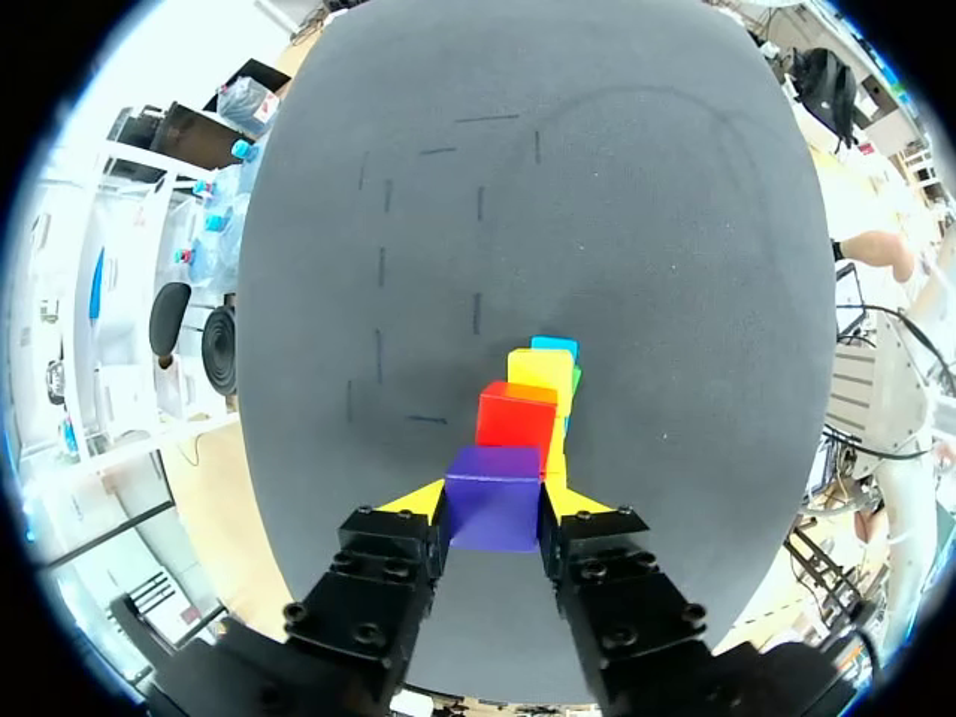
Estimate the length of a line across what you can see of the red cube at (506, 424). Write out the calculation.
Real size ≈ 2.9 cm
Edges: (479, 419), (551, 432)
Apparent size = √((551 − 479)² + (432 − 419)²) = 73 px
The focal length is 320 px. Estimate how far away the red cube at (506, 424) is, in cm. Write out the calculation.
Distance = focal length × real size ÷ apparent size = 320 × 2.9 ÷ 73 = 12.7 cm
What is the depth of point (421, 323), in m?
0.246
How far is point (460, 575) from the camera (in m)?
0.267
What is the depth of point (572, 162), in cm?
21.4
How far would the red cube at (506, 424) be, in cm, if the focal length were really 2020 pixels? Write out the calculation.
Distance = focal length × real size ÷ apparent size = 2020 × 2.9 ÷ 73 = 80.2 cm
